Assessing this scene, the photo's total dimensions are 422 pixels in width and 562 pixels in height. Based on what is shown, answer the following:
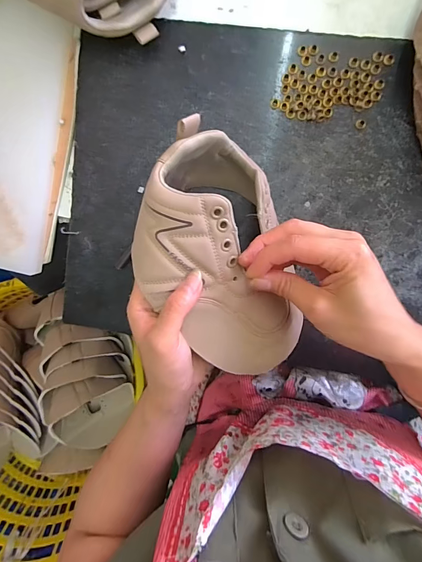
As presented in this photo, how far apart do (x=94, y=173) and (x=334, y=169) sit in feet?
0.851

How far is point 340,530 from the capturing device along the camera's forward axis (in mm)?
218

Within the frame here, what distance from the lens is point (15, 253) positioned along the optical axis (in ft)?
1.295

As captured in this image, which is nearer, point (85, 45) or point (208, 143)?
point (208, 143)

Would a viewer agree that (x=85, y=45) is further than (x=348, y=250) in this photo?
Yes

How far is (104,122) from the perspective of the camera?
357mm

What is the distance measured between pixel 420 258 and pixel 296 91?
8.35 inches

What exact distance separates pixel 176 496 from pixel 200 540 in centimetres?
6.1

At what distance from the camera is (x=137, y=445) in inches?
12.18

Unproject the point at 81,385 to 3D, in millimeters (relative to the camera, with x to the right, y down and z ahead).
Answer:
(-261, 207, 703)

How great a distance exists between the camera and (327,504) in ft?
0.757

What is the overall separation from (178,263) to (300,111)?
0.687 feet

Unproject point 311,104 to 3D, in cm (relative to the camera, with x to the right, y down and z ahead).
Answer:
(10.1, -17.7, 32.6)

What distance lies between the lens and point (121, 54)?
34.1 centimetres

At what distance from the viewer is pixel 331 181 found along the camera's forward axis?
1.123 feet

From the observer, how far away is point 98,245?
0.387 meters

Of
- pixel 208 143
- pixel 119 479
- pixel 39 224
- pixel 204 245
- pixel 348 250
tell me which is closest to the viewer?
pixel 348 250

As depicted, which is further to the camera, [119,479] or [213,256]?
[119,479]

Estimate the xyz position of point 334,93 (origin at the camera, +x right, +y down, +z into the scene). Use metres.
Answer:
(0.122, -0.187, 0.321)

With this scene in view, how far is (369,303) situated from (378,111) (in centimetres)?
22.0

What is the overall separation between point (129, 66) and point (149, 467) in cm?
39.5

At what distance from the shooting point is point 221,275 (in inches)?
10.39

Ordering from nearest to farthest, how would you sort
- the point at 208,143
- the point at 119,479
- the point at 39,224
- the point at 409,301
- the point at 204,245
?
the point at 204,245 → the point at 208,143 → the point at 119,479 → the point at 409,301 → the point at 39,224
